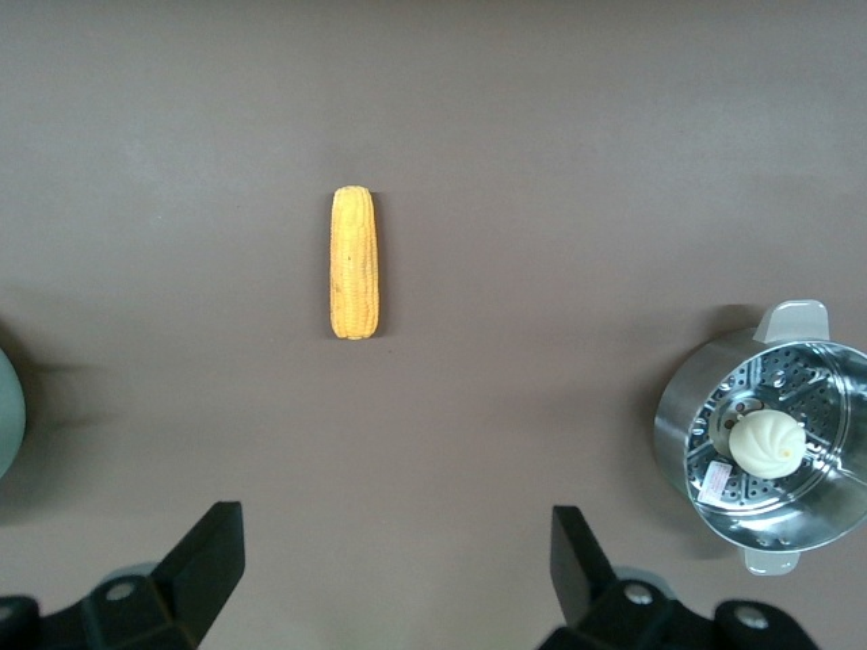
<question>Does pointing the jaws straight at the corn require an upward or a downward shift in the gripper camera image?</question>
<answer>up</answer>
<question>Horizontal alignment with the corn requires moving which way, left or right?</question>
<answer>left</answer>
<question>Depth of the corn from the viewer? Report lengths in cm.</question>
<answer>52.2</answer>
